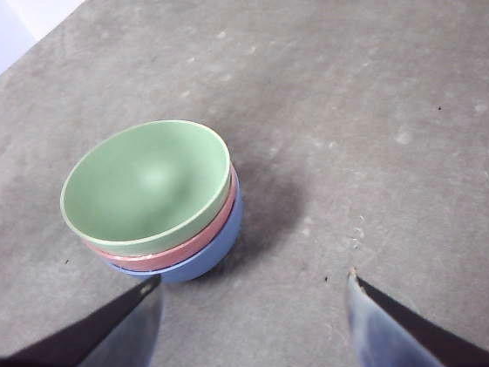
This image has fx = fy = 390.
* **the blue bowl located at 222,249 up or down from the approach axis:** down
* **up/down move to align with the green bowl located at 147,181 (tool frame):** down 0.056 metres
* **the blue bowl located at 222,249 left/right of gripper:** left
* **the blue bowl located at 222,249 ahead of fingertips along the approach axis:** 0.211 metres
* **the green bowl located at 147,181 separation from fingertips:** 0.323 metres
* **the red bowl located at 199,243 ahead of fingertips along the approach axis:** 0.182 metres
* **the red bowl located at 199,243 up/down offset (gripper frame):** down 0.075 metres
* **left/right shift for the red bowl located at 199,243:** left 0.047 metres
